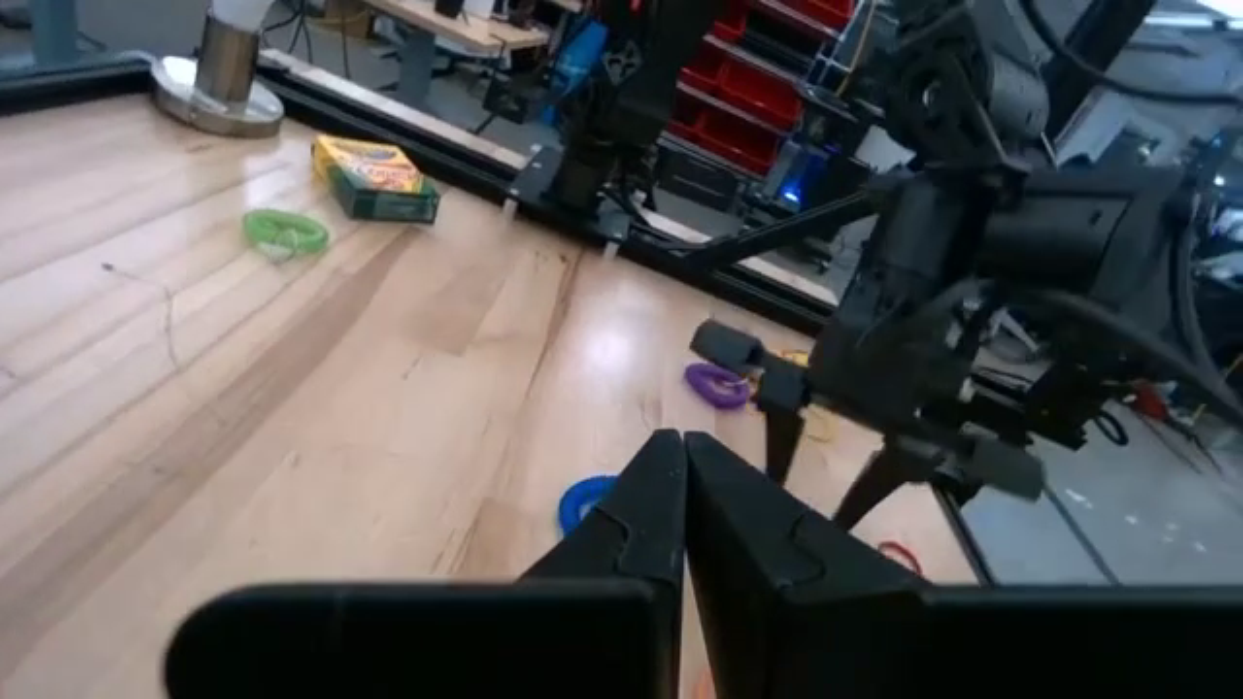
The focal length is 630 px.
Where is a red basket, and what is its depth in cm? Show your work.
Position in the image: (752, 90)
Edges: (721, 77), (799, 111)
Apparent span = √((799 − 721)² + (111 − 77)²) = 85 px
Actual span ≈ 53.1 cm
Depth = focal length × actual span / apparent span = 630 × 53.1 / 85 = 393.6 cm
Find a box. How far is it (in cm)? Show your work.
Position in the image: (381, 187)
Edges: (317, 173), (436, 190)
Apparent span = √((436 − 317)² + (190 − 173)²) = 120 px
Actual span ≈ 9.7 cm
Depth = focal length × actual span / apparent span = 630 × 9.7 / 120 = 50.9 cm
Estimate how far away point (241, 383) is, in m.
0.312
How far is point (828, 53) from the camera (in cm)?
377.9
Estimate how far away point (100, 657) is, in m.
0.198
